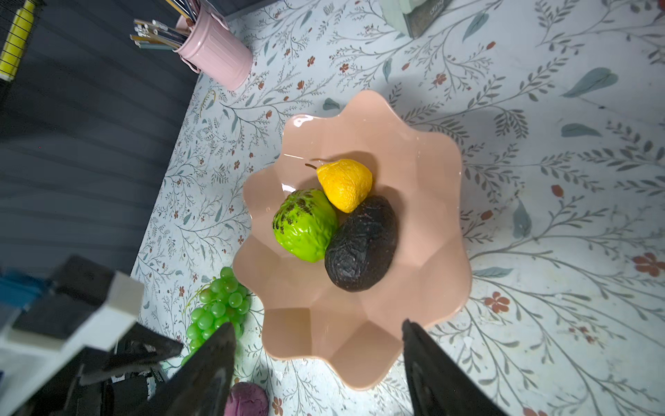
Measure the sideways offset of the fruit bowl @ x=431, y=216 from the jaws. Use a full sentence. Seen from the wrist camera, the fruit bowl @ x=431, y=216 is offset from the fingertips by 9.8 centimetres to the right.
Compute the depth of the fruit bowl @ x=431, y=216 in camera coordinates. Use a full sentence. The depth of the fruit bowl @ x=431, y=216 is 20.0 centimetres.
